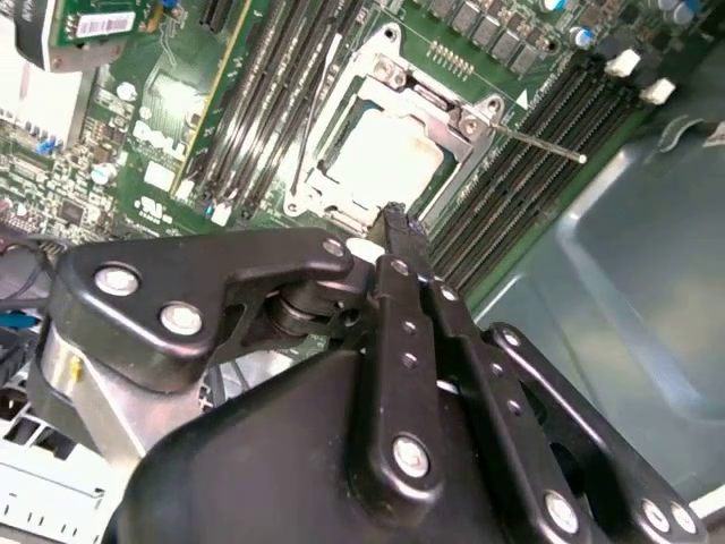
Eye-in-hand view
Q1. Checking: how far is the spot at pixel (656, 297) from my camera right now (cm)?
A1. about 15.9 cm

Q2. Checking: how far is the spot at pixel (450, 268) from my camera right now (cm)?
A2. about 24.6 cm

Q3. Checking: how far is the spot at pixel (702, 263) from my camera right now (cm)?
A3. about 14.9 cm

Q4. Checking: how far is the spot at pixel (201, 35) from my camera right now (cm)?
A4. about 19.4 cm

